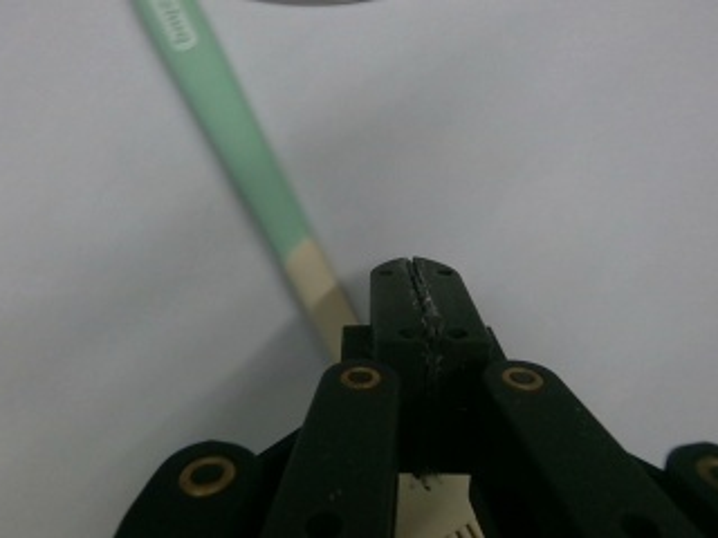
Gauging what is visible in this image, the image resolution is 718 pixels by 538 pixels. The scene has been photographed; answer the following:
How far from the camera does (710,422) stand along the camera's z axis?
0.112m

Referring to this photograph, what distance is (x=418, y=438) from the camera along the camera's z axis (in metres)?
0.079

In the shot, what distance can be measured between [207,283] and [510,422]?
83 mm

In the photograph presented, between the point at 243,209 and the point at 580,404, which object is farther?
the point at 243,209

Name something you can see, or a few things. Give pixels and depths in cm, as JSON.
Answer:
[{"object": "toothbrush", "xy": [241, 158], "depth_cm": 13.0}]

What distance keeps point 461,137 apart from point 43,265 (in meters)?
0.113

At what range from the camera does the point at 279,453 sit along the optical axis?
0.217ft

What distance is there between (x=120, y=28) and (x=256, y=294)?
0.301 ft

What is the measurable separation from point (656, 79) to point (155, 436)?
6.40 inches

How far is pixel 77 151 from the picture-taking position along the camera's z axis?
13.2 cm

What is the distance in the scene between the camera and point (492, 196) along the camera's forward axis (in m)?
0.127

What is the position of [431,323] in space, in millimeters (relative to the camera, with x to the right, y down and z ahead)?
(12, 9, 82)

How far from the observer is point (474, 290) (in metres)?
0.120

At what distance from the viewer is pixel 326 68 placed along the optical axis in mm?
138

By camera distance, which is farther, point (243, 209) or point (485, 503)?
point (243, 209)

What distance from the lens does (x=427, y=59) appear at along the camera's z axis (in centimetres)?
13.9

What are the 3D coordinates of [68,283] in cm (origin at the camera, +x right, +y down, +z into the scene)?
(-7.2, 0.4, 12.1)

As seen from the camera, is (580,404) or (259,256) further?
(259,256)
